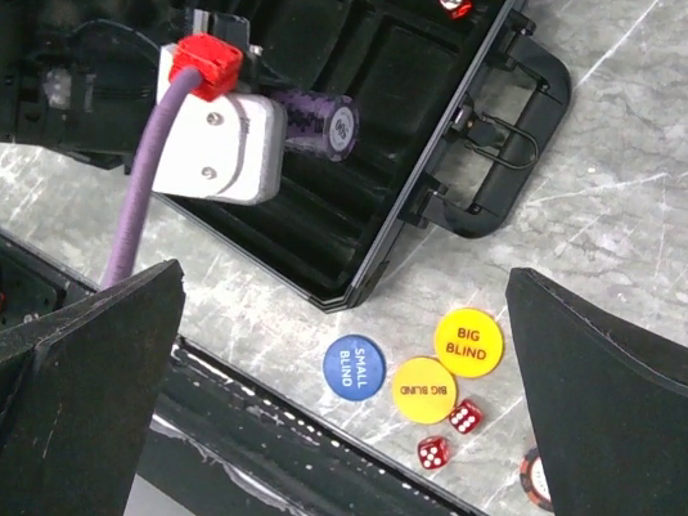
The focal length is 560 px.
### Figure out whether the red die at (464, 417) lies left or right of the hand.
Hmm, right.

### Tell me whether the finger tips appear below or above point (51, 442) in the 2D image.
In the 2D image, the finger tips are above point (51, 442).

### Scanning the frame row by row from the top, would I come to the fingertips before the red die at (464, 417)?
Yes.

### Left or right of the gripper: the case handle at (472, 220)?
Confirmed: right.

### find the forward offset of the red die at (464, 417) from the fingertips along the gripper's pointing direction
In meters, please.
0.054m ahead.

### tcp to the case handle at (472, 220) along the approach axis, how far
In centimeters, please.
16.0cm from the fingertips.

